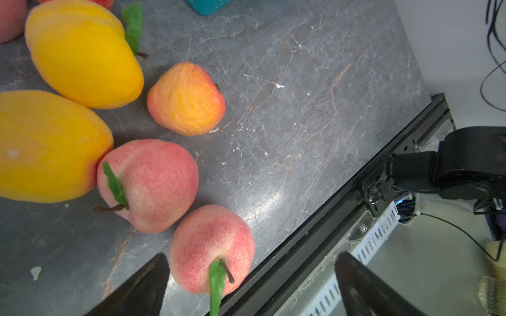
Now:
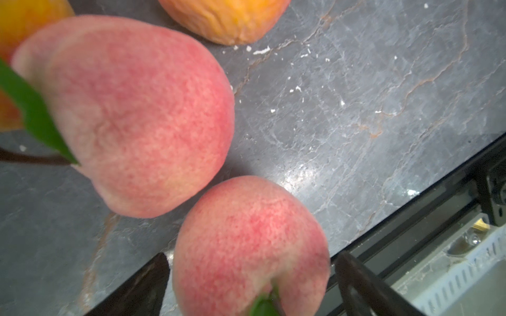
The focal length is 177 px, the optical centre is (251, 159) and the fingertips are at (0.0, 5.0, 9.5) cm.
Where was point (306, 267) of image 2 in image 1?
[238, 245]
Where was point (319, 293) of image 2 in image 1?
[246, 259]
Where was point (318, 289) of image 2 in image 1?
[245, 257]
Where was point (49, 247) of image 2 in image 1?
[80, 269]
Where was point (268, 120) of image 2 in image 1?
[221, 169]
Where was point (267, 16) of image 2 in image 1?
[216, 117]
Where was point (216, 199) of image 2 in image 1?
[191, 219]
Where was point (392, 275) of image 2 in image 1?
[315, 260]
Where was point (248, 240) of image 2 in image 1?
[207, 234]
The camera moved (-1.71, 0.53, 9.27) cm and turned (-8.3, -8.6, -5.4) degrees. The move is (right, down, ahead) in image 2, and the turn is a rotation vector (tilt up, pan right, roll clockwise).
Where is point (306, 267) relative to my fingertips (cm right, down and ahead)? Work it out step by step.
In image 1: (238, 245)
Lens distortion: small, but non-square pixels can throw off triangulation
Estimated depth ≈ 7.7 cm
Right of the camera ≈ 2.4 cm
Down from the camera ≈ 4.4 cm
From the fingertips = (right, down, depth) − fingertips = (2.4, 4.4, 7.7) − (0.0, 5.0, 9.5) = (2.4, -0.6, -1.8) cm
Would the fingertips close on that exact spot? maybe
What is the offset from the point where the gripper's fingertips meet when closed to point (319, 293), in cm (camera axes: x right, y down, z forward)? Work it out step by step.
In image 1: (246, 259)
Lens distortion: small
Without the rotation = (246, 259) rotated by (8.3, 8.6, 5.4) degrees = (264, 228)
Parallax in y = 228 − 293 = -65 px
Pixels from centre = 228 − 159 = 69 px
Depth = (focal length × move down − pixels from centre × move ahead) ÷ parallax = (177 × 0.53 − 69 × 9.27) ÷ (-65) = (93.81 − 639.63) ÷ (-65) = -545.82 ÷ (-65) = 8.4 cm
Right of the camera ≈ 3.2 cm
Down from the camera ≈ 5.9 cm
From the fingertips = (right, down, depth) − fingertips = (3.2, 5.9, 8.4) − (0.0, 5.0, 9.5) = (3.2, 0.9, -1.1) cm
Would the fingertips close on that exact spot? maybe
